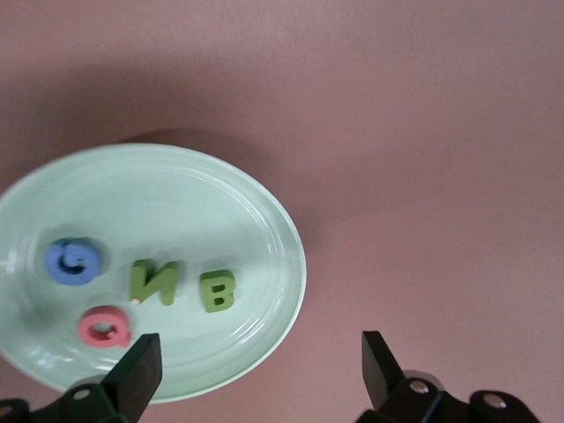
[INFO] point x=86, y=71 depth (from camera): 7.1 inches.
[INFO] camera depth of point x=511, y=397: 3.7 inches.
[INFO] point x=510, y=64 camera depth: 9.1 inches.
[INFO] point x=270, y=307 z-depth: 10.5 inches.
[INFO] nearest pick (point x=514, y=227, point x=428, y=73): Point x=428, y=73.
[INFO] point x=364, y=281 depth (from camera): 11.2 inches.
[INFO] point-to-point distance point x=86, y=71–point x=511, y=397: 9.0 inches.
